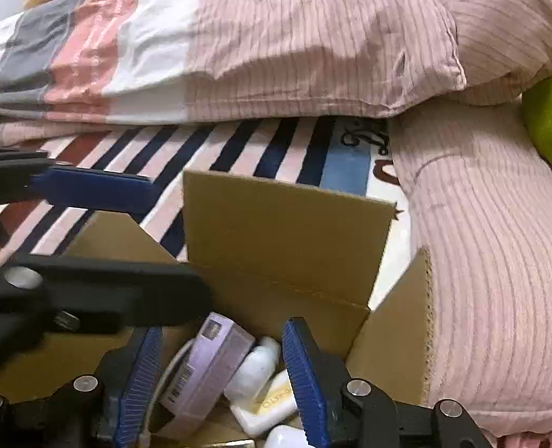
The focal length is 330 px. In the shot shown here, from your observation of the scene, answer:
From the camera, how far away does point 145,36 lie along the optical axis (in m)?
0.47

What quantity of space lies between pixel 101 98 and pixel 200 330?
18.85 inches

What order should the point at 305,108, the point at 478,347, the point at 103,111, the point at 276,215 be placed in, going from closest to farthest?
1. the point at 276,215
2. the point at 478,347
3. the point at 305,108
4. the point at 103,111

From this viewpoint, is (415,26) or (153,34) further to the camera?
(153,34)

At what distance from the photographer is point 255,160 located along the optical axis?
0.48m

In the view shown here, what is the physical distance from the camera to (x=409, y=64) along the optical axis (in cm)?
35.7

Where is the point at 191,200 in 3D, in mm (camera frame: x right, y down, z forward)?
(-53, -15, 200)

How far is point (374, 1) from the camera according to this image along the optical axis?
1.234ft

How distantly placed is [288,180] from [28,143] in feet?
1.84

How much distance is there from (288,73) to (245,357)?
0.38 m

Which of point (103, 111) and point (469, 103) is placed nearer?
point (469, 103)

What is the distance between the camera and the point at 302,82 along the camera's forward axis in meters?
0.44

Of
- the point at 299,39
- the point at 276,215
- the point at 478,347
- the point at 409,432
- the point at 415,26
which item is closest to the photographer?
the point at 409,432

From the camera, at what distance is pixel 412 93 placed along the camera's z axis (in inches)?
14.49

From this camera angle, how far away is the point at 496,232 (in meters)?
0.27

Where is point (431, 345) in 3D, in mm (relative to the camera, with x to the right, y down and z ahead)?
(61, 44, 108)

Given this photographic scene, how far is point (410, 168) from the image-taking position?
420 millimetres

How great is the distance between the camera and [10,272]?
0.179 ft

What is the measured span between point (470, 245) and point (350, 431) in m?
0.27

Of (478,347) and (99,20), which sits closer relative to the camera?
(478,347)

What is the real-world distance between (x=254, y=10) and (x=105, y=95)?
0.30 metres

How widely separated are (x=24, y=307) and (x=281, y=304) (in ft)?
0.59

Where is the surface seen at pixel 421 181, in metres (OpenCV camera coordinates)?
(0.185, -0.054, 0.383)
